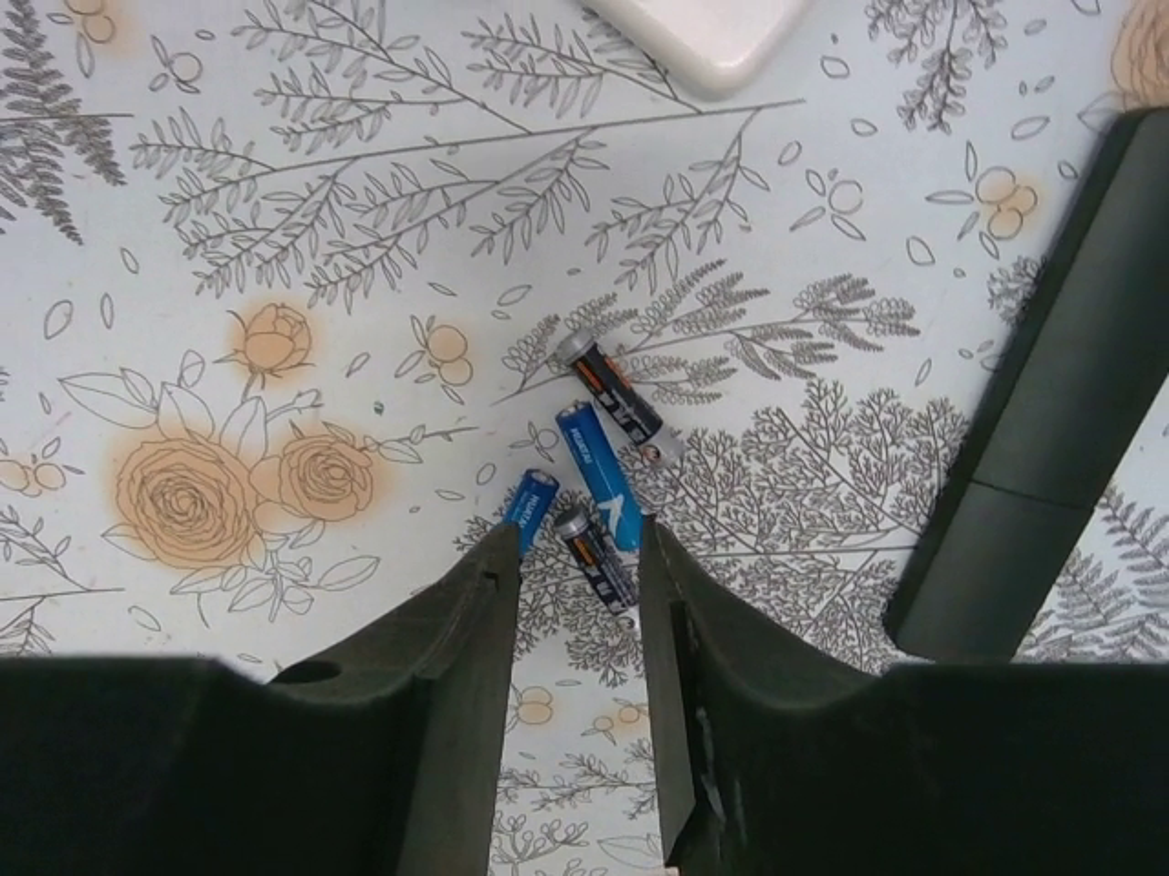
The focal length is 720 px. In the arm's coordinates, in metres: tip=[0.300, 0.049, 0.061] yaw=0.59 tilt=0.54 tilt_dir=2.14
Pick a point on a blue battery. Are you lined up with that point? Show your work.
Blue battery: at (590, 448)
Going straight down, the gripper lands at: (579, 467)
Error right in the image ≈ 0.003 m
Error up in the image ≈ 0.006 m
Image right, in the arm's axes = (cos(yaw), sin(yaw)) = (cos(0.59), sin(0.59)) = (0.831, 0.556)
Image up, in the arm's axes = (-sin(yaw), cos(yaw)) = (-0.556, 0.831)
Move = error right * image right + error up * image up = 0.003 * (0.831, 0.556) + 0.006 * (-0.556, 0.831) = (-0.001, 0.007) m
Goal = tip + move = (0.300, 0.049) + (-0.001, 0.007) = (0.299, 0.056) m
Distance to move = sqrt((-0.001)^2 + 0.007^2) = 0.007 m
Lined up (within 0.02 m)? 0.007 < 0.02, so yes
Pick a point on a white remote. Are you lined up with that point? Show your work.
White remote: at (713, 44)
Going straight down, the gripper lands at: (579, 467)
Error right in the image ≈ 0.028 m
Error up in the image ≈ 0.097 m
Image right, in the arm's axes = (cos(yaw), sin(yaw)) = (cos(0.59), sin(0.59)) = (0.831, 0.556)
Image up, in the arm's axes = (-sin(yaw), cos(yaw)) = (-0.556, 0.831)
Move = error right * image right + error up * image up = 0.028 * (0.831, 0.556) + 0.097 * (-0.556, 0.831) = (-0.031, 0.096) m
Goal = tip + move = (0.300, 0.049) + (-0.031, 0.096) = (0.269, 0.145) m
Distance to move = sqrt((-0.031)^2 + 0.096^2) = 0.101 m
Lined up (within 0.02 m)? 0.101 >= 0.02, so no
